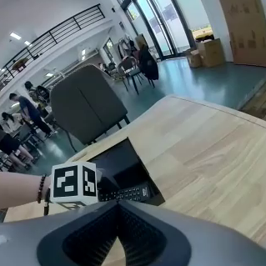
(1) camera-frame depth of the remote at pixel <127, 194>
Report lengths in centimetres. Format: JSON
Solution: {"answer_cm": 31.5}
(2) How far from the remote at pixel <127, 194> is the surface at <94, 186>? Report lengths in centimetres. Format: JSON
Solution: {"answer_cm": 12.9}
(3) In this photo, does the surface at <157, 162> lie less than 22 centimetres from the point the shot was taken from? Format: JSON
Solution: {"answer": false}
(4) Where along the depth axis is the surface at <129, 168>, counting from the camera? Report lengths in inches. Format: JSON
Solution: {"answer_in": 13.7}
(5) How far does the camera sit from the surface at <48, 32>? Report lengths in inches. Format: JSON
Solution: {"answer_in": 154.7}
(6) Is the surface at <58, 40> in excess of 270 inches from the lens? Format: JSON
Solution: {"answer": false}
